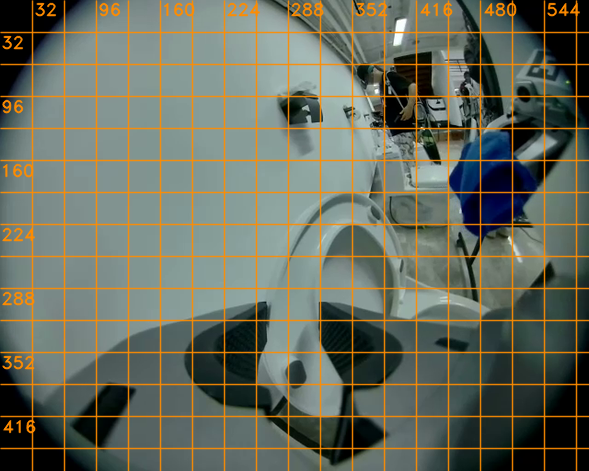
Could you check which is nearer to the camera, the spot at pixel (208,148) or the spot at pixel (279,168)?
the spot at pixel (208,148)
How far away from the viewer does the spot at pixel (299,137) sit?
about 528 mm
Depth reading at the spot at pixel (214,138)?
about 281 mm
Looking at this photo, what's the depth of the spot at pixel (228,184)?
about 321 mm
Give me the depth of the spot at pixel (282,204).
about 460 mm
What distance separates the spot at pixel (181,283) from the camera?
about 241 mm
